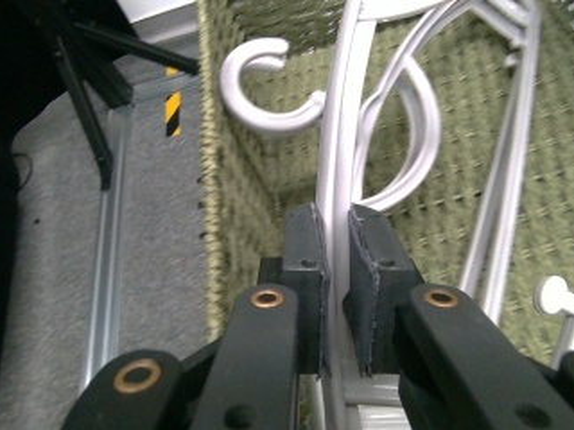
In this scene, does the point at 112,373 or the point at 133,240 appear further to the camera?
the point at 133,240

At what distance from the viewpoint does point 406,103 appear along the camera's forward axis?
25.2 cm

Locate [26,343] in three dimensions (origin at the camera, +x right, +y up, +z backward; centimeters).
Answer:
(-66.2, -32.5, -99.0)

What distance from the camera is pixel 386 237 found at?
9.0cm

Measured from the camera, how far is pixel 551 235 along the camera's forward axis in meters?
0.23

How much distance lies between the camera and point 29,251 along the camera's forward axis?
1.12 meters

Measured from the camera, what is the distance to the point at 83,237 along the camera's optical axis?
109.7cm

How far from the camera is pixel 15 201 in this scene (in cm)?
117.7

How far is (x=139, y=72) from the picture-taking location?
136.2 centimetres

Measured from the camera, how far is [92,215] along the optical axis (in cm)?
112.4

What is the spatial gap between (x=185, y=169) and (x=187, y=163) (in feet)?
0.06

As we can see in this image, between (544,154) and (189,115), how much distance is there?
1.10 meters

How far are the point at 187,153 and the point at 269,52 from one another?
3.147 ft

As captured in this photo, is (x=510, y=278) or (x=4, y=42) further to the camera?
(x=4, y=42)

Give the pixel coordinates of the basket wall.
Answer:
(243,180)

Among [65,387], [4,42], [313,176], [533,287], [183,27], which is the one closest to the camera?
[533,287]

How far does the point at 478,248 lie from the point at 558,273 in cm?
4.4

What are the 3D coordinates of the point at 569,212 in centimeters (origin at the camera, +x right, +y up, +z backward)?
(17.2, 0.2, -23.3)
